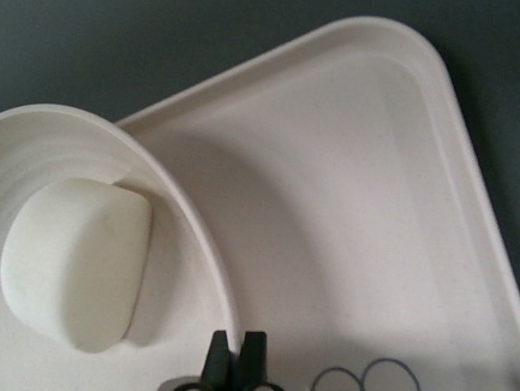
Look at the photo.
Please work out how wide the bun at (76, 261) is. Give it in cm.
5.6 cm.
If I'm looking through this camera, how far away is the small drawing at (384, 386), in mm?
160 mm.
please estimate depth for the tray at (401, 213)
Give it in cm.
16.2 cm.
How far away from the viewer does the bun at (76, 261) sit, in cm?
17.3 cm.
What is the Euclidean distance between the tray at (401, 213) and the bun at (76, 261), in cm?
12.0 cm.
